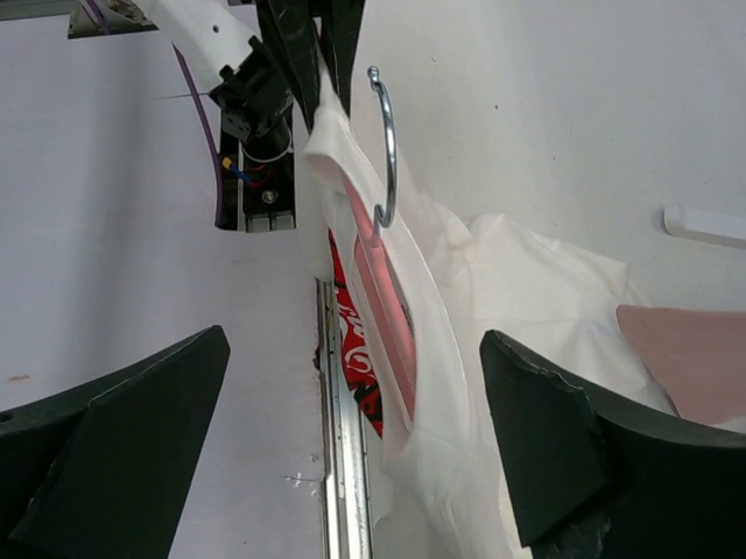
The separation between the fingertips and the metal hook measures 2.8 in.
